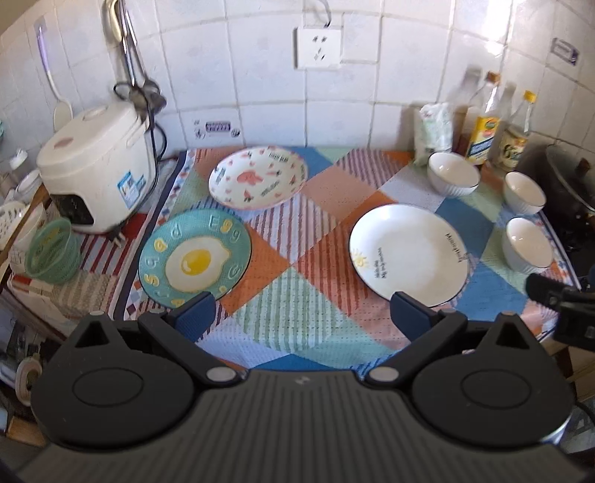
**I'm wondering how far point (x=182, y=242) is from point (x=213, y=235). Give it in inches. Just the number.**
2.1

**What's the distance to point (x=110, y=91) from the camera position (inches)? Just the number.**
17.5

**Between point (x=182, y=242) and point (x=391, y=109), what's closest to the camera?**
point (x=182, y=242)

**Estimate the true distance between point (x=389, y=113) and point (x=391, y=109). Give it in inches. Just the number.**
0.4

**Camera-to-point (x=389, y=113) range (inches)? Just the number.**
20.9

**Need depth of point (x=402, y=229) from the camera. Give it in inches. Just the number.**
16.3

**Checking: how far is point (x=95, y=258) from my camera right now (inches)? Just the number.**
15.7

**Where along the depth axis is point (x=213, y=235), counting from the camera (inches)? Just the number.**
16.7

